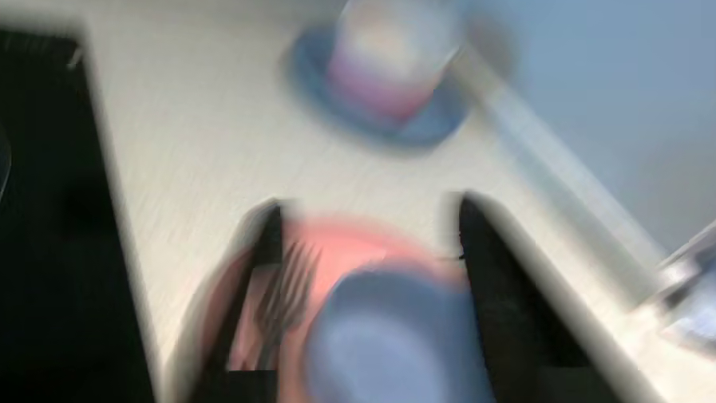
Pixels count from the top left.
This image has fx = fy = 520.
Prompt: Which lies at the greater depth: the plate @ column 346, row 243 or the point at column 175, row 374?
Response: The plate @ column 346, row 243.

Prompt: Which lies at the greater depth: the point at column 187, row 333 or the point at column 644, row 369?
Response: The point at column 644, row 369.

